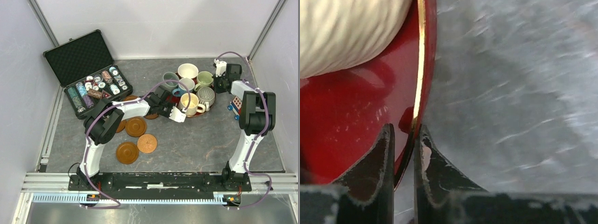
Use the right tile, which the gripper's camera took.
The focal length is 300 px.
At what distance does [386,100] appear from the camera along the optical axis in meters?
0.15

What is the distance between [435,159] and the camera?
99mm

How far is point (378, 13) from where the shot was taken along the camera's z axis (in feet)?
0.37

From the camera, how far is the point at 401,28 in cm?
13.2

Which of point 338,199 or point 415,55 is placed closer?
point 338,199

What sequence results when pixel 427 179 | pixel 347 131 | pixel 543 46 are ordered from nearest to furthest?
pixel 427 179, pixel 543 46, pixel 347 131

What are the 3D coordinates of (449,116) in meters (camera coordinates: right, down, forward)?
(-0.001, 0.002, 0.142)

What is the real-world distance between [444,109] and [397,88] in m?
0.03

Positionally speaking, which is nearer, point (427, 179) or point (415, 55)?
point (427, 179)

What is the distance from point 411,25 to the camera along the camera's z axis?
130 millimetres

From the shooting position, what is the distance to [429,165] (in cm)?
9.4

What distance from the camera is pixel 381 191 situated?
7.1 centimetres

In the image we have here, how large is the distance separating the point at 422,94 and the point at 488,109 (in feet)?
0.10

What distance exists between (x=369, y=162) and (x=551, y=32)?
0.08 metres

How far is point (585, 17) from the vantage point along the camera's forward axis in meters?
0.10

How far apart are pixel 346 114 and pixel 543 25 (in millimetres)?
111

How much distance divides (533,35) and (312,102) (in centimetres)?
13.1

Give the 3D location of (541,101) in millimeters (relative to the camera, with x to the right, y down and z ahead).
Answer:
(36, -4, 122)

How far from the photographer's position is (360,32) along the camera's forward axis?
0.11 meters

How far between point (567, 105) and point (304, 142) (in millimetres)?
155

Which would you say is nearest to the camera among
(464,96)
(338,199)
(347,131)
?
(338,199)

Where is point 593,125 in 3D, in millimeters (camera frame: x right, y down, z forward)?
(53, 5, 118)

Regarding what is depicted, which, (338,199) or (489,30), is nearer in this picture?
(338,199)
